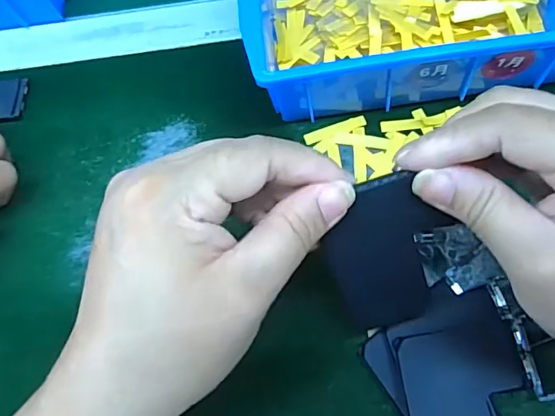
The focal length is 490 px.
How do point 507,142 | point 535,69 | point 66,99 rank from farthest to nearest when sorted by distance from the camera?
1. point 66,99
2. point 535,69
3. point 507,142

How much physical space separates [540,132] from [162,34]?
0.276m

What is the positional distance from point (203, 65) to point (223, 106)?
37mm

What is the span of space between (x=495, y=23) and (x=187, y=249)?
0.826 feet

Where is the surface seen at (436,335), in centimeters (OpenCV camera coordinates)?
(7.8, 5.9, 24.8)

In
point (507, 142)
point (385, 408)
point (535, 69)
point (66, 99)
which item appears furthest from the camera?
point (66, 99)

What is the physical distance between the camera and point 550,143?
0.148 metres

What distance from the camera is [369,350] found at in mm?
258

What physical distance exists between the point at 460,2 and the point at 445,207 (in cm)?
18.0

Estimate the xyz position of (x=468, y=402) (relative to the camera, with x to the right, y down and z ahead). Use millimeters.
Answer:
(88, 86, 237)

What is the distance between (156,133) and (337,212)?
17.7cm

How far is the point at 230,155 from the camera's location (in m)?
0.164

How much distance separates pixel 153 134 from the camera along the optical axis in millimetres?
320

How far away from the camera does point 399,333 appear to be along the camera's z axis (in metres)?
0.251

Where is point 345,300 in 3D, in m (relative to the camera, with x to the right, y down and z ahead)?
(0.030, 0.037, 0.220)

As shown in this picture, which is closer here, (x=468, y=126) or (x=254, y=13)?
(x=468, y=126)

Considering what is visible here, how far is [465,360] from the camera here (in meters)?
0.243

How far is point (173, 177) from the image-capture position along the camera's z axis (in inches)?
6.23

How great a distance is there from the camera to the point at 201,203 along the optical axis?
16.0 centimetres

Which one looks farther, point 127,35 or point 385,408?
point 127,35

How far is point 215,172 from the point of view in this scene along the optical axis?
0.161m

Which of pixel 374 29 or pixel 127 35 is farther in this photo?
pixel 127 35

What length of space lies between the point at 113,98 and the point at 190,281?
21.9cm
